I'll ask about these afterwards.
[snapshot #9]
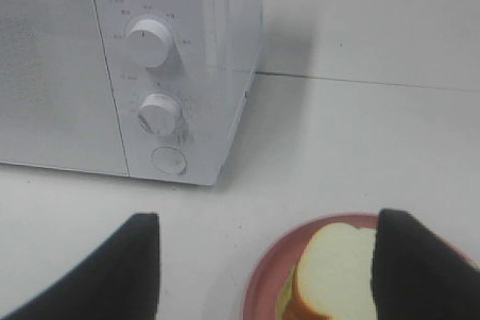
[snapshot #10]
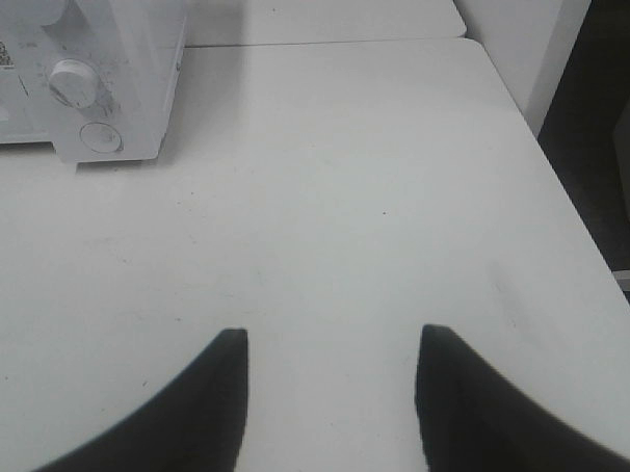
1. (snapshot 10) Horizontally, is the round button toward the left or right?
left
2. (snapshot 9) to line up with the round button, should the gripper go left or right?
left
